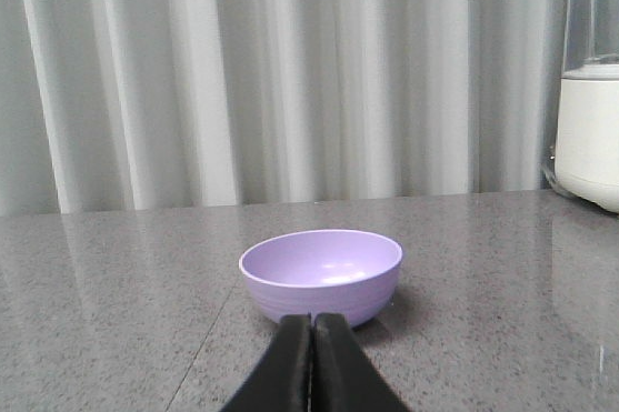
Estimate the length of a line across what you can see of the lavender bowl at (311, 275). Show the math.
Actual size ≈ 12.5 cm
Edges: (242, 271), (397, 280)
Size in pixels = √((397 - 242)² + (280 - 271)²) = 155 px
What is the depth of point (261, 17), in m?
0.824
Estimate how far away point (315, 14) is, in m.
0.812
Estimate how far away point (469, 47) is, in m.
0.792
